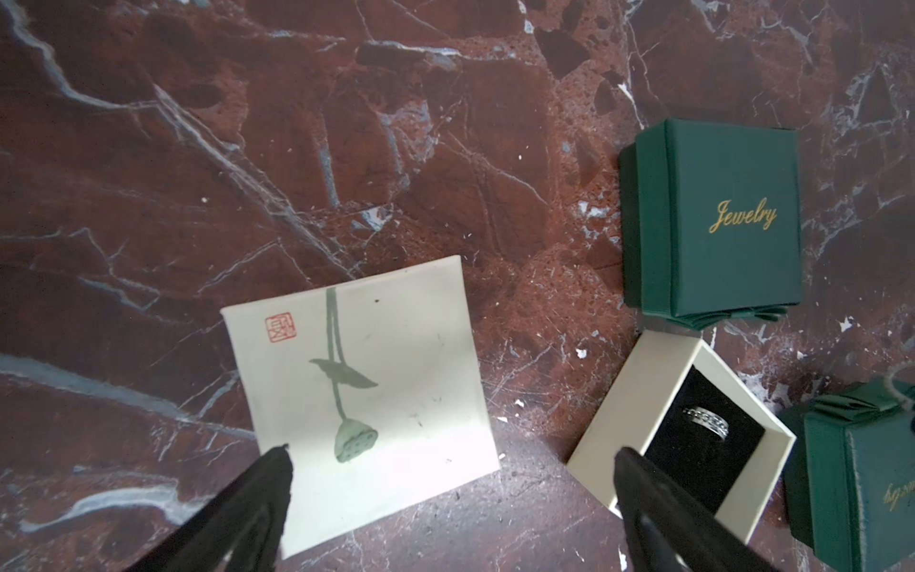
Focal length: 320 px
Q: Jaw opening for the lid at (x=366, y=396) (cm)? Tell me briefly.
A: Somewhere near 8.4 cm.
